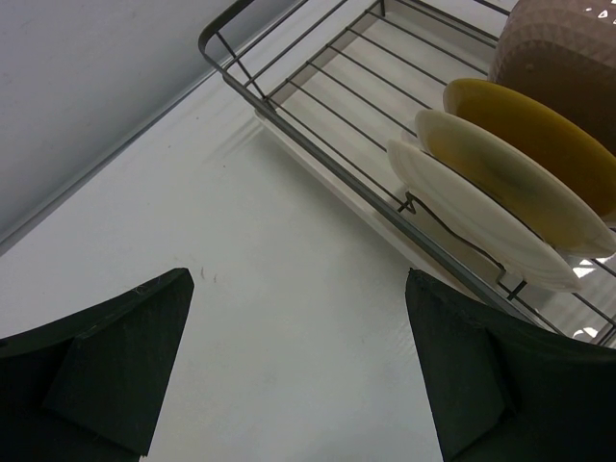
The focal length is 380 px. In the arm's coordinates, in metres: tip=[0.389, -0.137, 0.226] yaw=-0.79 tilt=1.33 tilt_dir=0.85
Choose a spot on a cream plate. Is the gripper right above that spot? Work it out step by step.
Cream plate: at (472, 217)
Spot straight below the gripper: (362, 354)
Offset right in the picture ≈ 0.083 m
Offset up in the picture ≈ 0.048 m
Picture right, in the arm's axes = (cos(yaw), sin(yaw)) = (cos(-0.79), sin(-0.79)) = (0.704, -0.710)
Picture up, in the arm's axes = (-sin(yaw), cos(yaw)) = (0.710, 0.704)
Move = offset right * picture right + offset up * picture up = 0.083 * (0.704, -0.710) + 0.048 * (0.710, 0.704) = (0.093, -0.025) m
Goal = tip + move = (0.389, -0.137) + (0.093, -0.025) = (0.482, -0.162) m
Distance to move = sqrt(0.093^2 + (-0.025)^2) = 0.096 m
Lined up (within 0.02 m)? 0.096 >= 0.02, so no
